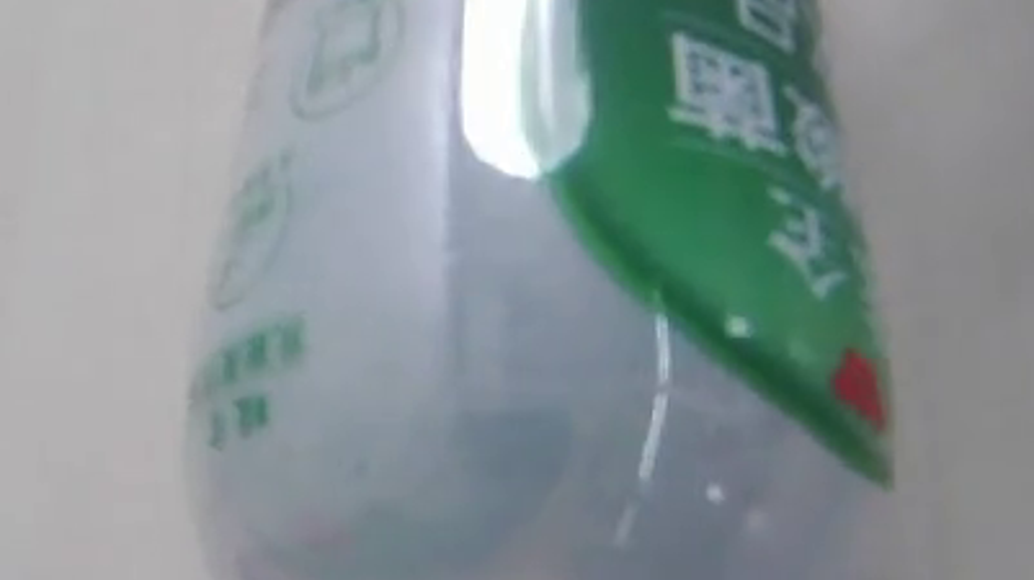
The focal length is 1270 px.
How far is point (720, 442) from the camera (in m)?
0.09
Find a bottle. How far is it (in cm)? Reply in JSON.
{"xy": [429, 457], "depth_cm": 9.2}
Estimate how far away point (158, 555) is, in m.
0.17
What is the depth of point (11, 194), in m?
0.21
